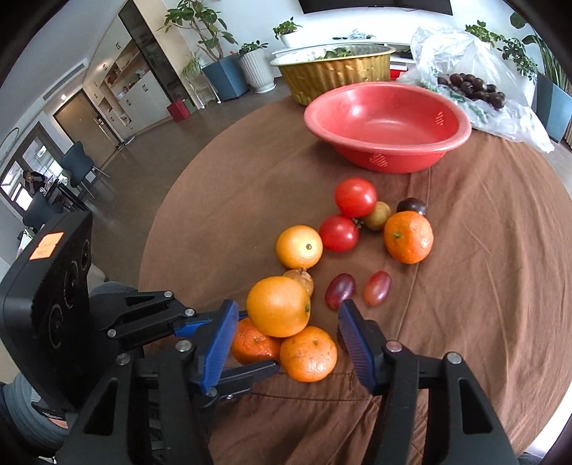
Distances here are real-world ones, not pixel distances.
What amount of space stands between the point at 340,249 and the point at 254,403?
13.9cm

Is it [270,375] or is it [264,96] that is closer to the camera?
[270,375]

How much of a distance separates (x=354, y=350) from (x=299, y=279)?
73 mm

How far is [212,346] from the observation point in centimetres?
7.8

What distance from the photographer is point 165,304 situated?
0.498ft

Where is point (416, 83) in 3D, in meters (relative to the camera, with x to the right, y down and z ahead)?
(0.215, -0.274, 0.239)

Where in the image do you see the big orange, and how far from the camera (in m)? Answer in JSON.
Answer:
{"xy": [277, 306], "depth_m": 0.124}

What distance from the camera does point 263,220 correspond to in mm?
228

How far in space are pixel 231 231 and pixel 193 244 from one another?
0.054 meters

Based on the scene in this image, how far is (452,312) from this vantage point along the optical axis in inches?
4.91

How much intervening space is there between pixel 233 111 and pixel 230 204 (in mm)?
2064

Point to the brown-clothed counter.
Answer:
(482, 250)

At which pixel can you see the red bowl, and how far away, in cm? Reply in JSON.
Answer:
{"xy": [387, 104], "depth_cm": 24.3}

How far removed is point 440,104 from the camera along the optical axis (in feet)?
0.583

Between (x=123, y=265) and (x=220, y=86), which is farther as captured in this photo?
(x=220, y=86)

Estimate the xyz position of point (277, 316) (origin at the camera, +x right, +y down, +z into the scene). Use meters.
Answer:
(-0.006, 0.039, 0.123)

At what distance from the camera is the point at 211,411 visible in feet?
0.296

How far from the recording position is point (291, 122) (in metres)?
0.335

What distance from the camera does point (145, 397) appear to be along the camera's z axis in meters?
0.060

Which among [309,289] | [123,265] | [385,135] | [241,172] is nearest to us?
[309,289]
